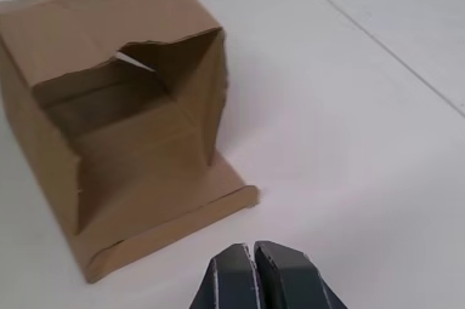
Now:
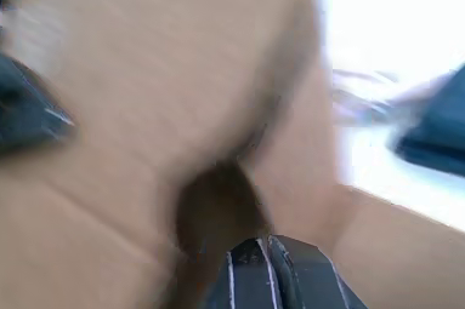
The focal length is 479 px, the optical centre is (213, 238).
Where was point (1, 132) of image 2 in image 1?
out of view
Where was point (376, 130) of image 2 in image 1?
out of view
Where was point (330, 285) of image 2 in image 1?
on the gripper
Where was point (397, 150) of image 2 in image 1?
out of view
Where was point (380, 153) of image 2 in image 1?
out of view
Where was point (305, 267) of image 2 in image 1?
on the gripper
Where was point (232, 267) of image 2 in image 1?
on the gripper
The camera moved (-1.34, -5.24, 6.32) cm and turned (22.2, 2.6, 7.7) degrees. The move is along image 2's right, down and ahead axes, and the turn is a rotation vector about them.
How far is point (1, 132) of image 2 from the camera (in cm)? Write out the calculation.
In image 1: out of view, so can't triangulate
Estimated depth ~ 11.5 cm
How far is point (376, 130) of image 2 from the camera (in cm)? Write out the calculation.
In image 1: out of view, so can't triangulate
Estimated depth ~ 52.1 cm
